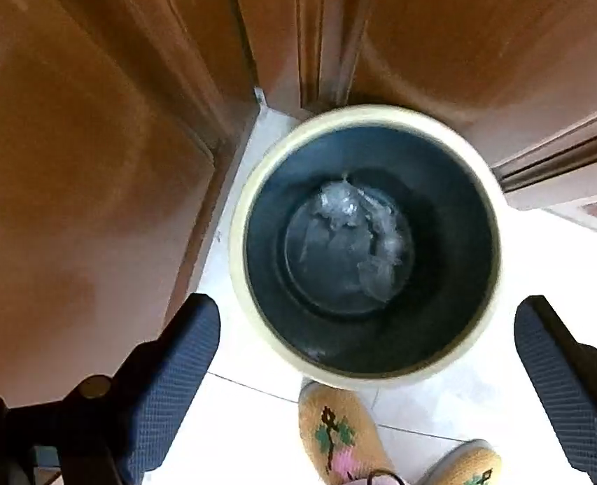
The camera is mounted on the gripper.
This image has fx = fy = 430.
Point (x=330, y=95) is how far from the camera?
Answer: about 40.0 cm
From where this photo was taken, how far away is point (x=232, y=13)?
Answer: about 29.1 cm
Point (x=472, y=371) and point (x=64, y=16): which is further from the camera?
Answer: point (x=472, y=371)
Let me know the depth of point (x=222, y=21).
Answer: about 28.7 cm
How far is point (x=565, y=127) from me, looking through this camera?
Answer: about 26.6 cm
Let me know the depth of point (x=486, y=148).
Answer: about 37.6 cm
What is the direct line distance between point (x=486, y=148) and point (x=472, y=371)?
Answer: about 33.9 cm
